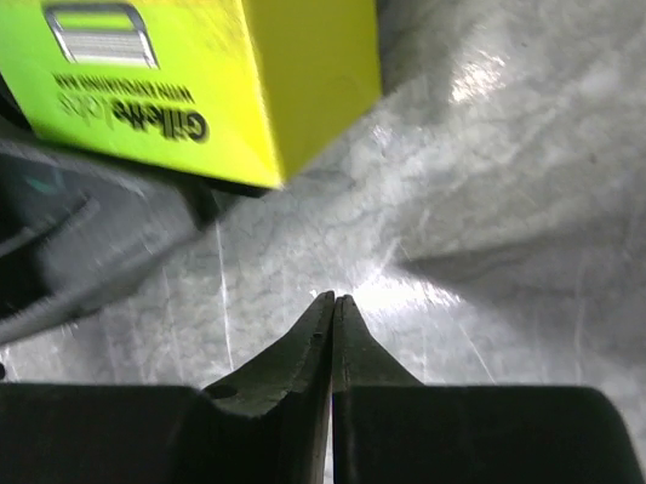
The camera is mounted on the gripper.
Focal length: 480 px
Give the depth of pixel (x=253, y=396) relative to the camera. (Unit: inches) I'd estimate 2.9 inches.
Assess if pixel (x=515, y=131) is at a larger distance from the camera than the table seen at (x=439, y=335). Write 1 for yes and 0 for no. 0
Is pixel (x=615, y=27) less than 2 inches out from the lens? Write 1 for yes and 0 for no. 0
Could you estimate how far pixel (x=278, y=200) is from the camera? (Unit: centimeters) The depth is 18.1 centimeters.
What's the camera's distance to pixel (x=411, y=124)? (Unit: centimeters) Somewhere near 14.2 centimeters.
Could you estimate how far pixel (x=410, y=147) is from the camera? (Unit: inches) The depth is 5.7 inches.
